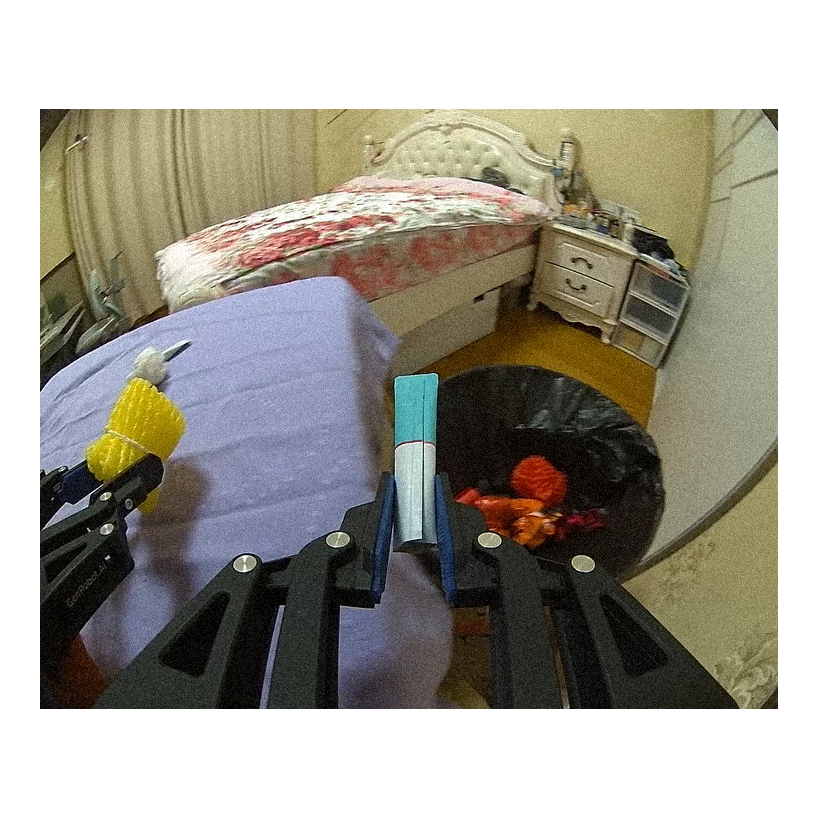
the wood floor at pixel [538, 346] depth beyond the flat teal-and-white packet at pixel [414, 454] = 1243 mm
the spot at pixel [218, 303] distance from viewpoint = 367 mm
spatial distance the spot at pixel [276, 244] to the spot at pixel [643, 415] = 1447 mm
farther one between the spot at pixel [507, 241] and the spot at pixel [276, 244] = the spot at pixel [507, 241]
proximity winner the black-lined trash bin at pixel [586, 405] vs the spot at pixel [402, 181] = the black-lined trash bin at pixel [586, 405]
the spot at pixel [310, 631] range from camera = 47 mm
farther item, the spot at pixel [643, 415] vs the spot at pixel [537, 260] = the spot at pixel [537, 260]
